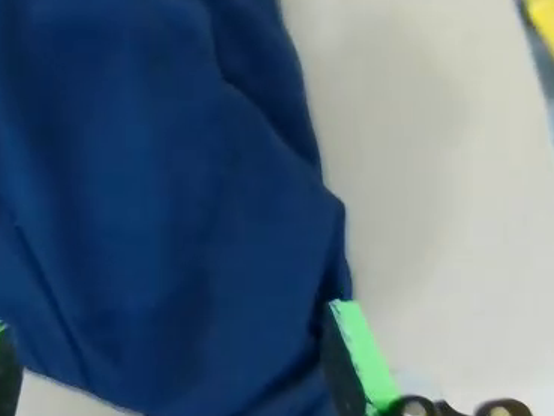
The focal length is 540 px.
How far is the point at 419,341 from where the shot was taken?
294mm

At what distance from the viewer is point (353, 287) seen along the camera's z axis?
0.920 ft

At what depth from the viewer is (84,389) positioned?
7.69 inches

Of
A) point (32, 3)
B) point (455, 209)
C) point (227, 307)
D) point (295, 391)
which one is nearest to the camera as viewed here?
point (32, 3)

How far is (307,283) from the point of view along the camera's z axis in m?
0.205

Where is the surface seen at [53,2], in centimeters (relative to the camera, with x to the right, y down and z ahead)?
(-6.3, -5.9, 14.0)

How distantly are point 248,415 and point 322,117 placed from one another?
0.138 metres

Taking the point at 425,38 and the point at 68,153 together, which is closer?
the point at 68,153

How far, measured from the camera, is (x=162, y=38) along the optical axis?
158mm

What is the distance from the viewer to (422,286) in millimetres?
285

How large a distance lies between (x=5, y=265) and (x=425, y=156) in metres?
0.197

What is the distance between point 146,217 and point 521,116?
203 millimetres

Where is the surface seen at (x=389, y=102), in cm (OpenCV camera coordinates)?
(5.5, -5.0, 25.6)

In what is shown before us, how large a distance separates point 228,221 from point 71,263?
0.054 metres

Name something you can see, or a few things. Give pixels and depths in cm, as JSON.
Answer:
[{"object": "garment", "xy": [114, 158], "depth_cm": 15.8}]

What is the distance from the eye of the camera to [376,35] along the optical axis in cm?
24.7

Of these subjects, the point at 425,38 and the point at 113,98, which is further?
the point at 425,38

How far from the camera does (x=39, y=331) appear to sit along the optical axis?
0.603 ft
